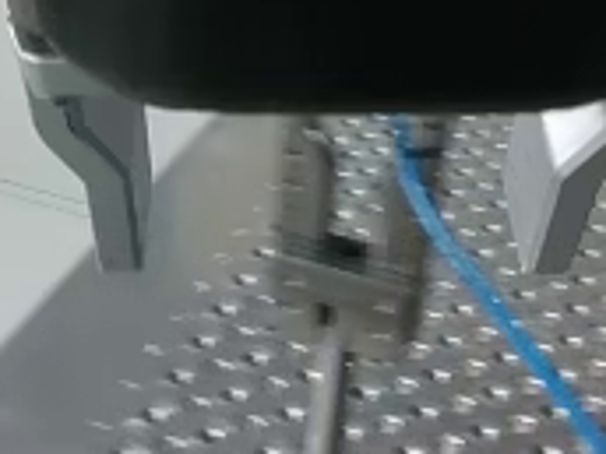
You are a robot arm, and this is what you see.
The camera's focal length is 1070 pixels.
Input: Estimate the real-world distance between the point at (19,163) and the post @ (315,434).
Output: 1397 mm.
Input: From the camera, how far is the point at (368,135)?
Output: 505 mm.
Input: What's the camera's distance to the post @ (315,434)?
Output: 249 mm.
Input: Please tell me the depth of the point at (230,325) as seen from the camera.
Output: 385 mm.
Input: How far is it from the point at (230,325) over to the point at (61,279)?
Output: 67 mm.
